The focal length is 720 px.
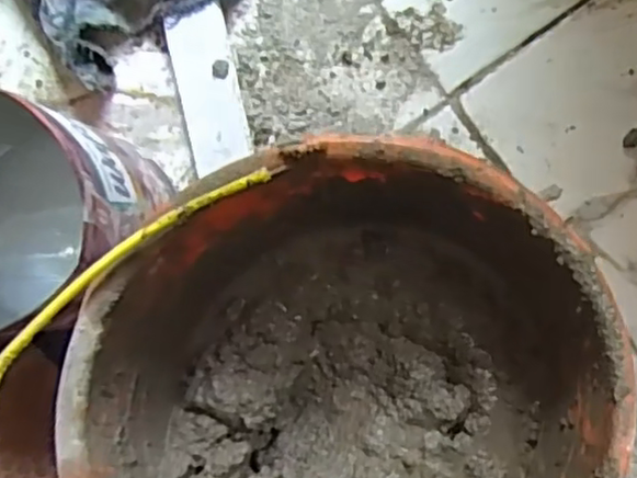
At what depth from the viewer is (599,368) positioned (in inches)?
14.05

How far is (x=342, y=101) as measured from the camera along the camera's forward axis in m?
0.580

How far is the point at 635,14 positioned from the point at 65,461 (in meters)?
0.508

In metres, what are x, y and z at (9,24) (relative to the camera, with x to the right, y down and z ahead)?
(-0.233, -0.167, 0.626)

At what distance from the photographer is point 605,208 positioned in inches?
21.35

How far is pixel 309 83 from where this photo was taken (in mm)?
586

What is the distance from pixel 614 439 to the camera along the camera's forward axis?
0.343 meters

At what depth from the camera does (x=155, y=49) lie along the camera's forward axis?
0.601 m

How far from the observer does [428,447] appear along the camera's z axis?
1.459ft

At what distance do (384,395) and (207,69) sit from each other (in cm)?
28.7

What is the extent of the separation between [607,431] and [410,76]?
332 millimetres

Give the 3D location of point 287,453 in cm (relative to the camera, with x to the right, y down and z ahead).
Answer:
(-1.6, 14.1, 48.3)

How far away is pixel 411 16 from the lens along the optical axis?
0.582m

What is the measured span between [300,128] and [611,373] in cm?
31.9

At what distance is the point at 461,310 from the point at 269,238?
4.99 inches

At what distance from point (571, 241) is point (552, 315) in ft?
0.281

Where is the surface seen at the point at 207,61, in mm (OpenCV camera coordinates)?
(-79, -135, 583)

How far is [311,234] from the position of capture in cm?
45.7
